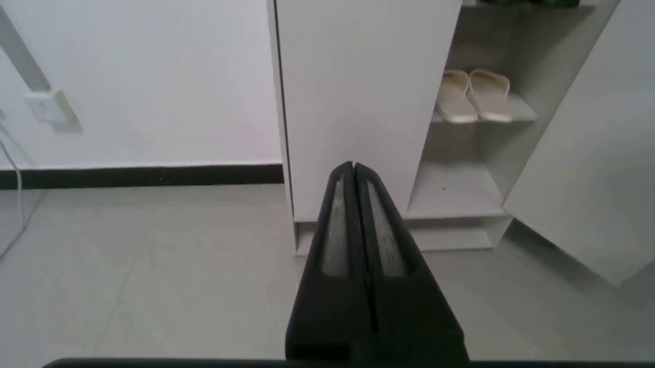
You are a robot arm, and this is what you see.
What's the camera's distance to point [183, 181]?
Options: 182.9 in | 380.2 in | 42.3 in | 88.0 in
42.3 in
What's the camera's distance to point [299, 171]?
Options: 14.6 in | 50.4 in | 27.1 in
27.1 in
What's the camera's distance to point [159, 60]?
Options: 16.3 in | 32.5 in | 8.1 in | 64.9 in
32.5 in
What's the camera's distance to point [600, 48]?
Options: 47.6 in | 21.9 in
21.9 in
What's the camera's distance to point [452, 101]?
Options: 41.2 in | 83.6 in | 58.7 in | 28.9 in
28.9 in
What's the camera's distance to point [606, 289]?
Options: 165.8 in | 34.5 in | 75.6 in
34.5 in
